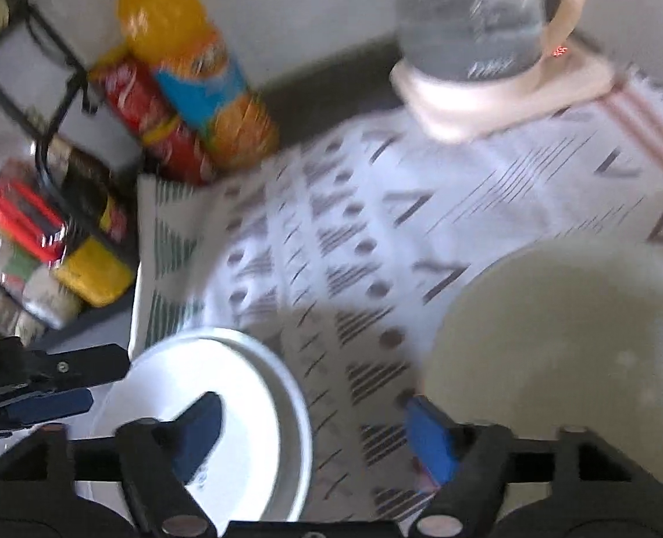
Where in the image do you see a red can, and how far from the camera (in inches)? x=150, y=118, 17.0 inches
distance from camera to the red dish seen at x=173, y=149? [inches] Not in this picture.
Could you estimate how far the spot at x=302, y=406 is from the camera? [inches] 10.4 inches.
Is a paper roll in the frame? No.
